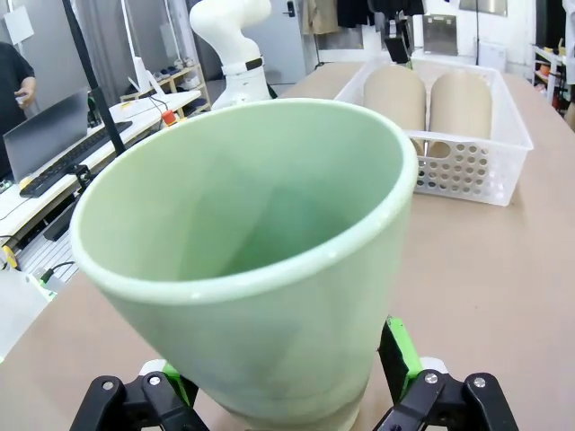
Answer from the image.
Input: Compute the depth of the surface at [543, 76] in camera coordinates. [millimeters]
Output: 2068 millimeters
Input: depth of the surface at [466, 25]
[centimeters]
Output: 283.5 centimeters
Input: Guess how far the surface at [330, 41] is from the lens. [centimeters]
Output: 355.7 centimeters
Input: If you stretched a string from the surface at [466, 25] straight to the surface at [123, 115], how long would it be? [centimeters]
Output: 365.4 centimeters
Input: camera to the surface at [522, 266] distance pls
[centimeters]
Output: 22.2 centimeters
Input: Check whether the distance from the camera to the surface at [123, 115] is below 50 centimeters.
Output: no
